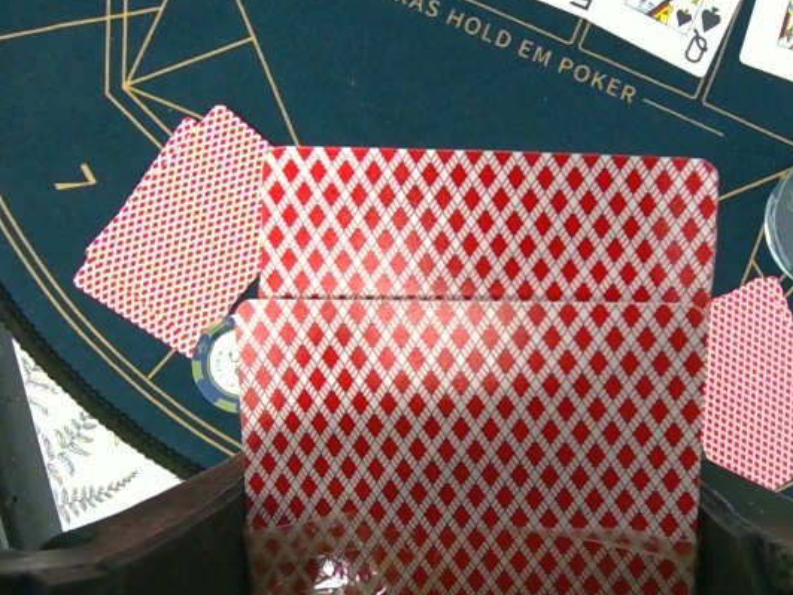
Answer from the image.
**Question:** I'm about to grab the red-backed card located at <392, 222>. How wide is it? A rough figure will do.
**Answer:** I'd estimate 20 mm.

**Question:** Guess the length of the red-backed card located at <392, 222>. A rough figure will do.
**Answer:** About 62 mm.

